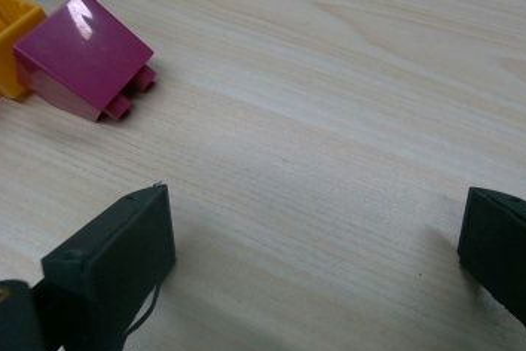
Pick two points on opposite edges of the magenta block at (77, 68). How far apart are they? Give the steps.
Actual size ≈ 3.9 cm
Opposite edges: (49, 101), (118, 23)
Size in the image = √((118 - 49)² + (101 - 23)²) = 104 px
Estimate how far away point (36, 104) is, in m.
0.127
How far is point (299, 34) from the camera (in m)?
0.146
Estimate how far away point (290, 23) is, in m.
0.150
